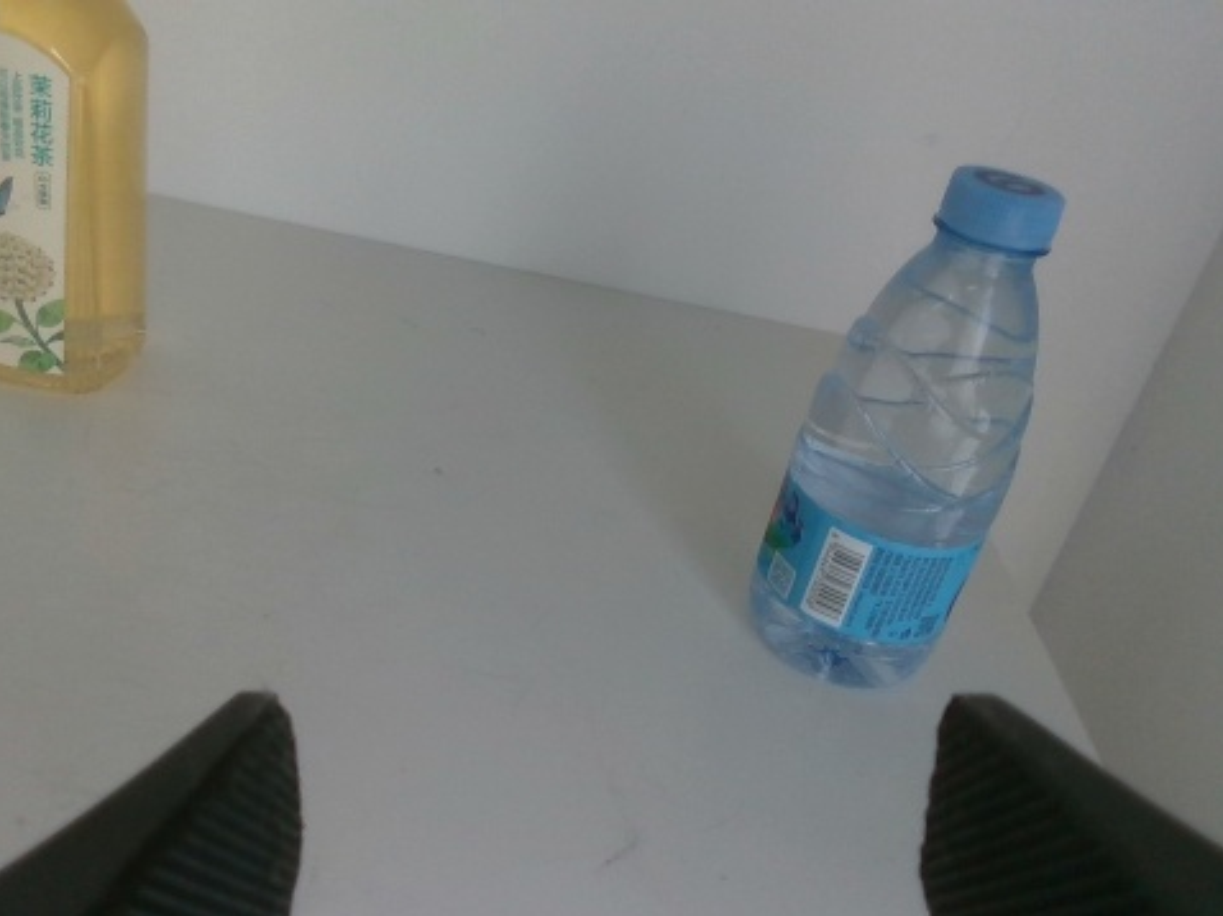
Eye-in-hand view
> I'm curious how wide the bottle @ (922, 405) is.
6.2 cm
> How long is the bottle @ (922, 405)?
17.1 cm
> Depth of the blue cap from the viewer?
31.6 cm
